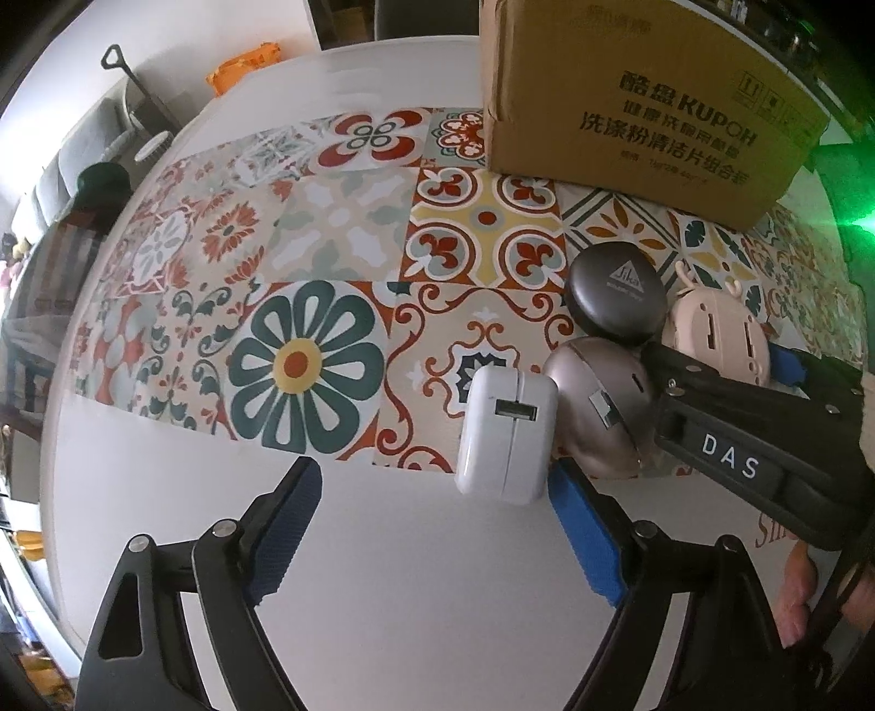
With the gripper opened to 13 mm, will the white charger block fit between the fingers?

no

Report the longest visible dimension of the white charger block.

41 mm

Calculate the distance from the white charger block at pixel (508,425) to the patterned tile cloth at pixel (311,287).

130 mm

